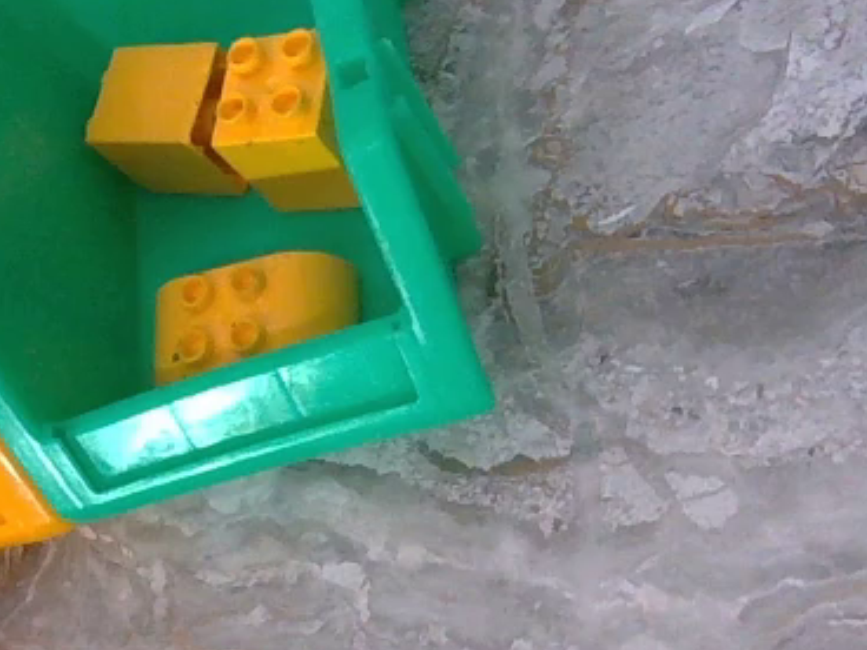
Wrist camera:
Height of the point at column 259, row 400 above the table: 0.041 meters
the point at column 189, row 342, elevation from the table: 0.024 meters
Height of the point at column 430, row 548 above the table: 0.000 meters
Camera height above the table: 0.219 meters
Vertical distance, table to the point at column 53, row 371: 0.047 meters
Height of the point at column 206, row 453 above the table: 0.036 meters
